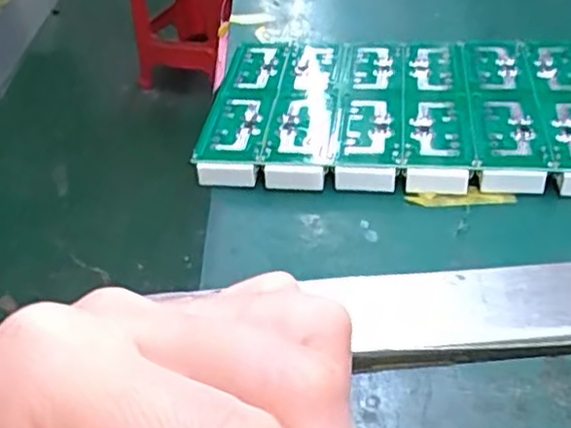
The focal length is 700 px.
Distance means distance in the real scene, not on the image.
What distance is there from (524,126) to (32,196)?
1674mm

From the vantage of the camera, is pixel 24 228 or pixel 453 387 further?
pixel 24 228

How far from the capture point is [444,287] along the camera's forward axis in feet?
0.731

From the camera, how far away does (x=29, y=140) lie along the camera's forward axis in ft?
6.183

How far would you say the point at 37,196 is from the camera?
177.7 centimetres

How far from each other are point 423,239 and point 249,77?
12.2 centimetres

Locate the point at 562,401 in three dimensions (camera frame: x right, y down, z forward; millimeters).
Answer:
(75, 51, 192)

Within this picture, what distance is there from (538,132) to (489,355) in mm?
106

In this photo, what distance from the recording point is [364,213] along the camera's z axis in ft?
0.862

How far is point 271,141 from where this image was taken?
0.279 meters

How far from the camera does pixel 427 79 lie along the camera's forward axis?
0.320m

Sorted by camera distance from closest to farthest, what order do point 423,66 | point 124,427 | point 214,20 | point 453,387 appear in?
point 124,427, point 453,387, point 423,66, point 214,20

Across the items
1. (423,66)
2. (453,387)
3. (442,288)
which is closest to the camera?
(453,387)

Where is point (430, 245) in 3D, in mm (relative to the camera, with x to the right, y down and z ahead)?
(51, 11, 248)

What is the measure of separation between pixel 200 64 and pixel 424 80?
1.835 meters

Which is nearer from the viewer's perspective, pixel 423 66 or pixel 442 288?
pixel 442 288

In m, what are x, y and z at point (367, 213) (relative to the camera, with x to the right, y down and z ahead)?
(0.031, 0.000, 0.263)

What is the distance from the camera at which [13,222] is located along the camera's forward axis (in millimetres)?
1723

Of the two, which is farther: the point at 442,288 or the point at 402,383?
the point at 442,288

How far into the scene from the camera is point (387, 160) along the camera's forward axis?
0.266m

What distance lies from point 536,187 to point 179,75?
2.017m

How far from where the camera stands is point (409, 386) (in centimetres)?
19.9

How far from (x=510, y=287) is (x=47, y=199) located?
5.539 ft
